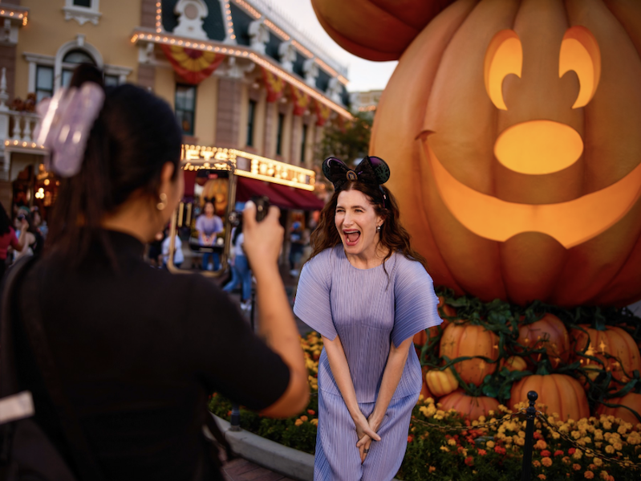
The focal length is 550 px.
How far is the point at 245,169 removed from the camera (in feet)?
6.38

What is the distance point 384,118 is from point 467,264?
1.25m

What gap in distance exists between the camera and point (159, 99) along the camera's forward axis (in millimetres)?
1097

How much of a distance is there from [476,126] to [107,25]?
14193 mm

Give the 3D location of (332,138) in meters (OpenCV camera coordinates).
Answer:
(0.42, -3.55, 19.01)

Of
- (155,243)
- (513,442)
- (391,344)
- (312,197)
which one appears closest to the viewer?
(391,344)

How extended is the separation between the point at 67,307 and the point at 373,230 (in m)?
1.55

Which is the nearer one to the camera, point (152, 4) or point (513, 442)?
point (513, 442)

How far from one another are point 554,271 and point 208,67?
13448 millimetres

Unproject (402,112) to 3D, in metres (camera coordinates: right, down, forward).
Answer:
(0.59, -0.92, 3.91)

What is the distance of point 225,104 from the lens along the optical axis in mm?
16265

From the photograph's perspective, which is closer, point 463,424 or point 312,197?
point 463,424

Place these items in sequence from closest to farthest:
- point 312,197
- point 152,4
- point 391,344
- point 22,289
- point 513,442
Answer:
point 22,289 < point 391,344 < point 513,442 < point 152,4 < point 312,197

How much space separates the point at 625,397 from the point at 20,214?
22.5 feet

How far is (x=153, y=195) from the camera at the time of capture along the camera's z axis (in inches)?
41.9

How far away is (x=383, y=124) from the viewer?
410cm

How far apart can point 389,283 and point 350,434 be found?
624 mm

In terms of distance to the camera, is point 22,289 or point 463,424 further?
point 463,424

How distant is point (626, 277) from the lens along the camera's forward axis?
385 cm

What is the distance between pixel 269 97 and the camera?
1736 cm

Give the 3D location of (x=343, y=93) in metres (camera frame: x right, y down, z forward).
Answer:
(1.05, -6.58, 24.49)

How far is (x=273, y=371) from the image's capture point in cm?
101

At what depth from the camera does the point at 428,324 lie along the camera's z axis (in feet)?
7.06
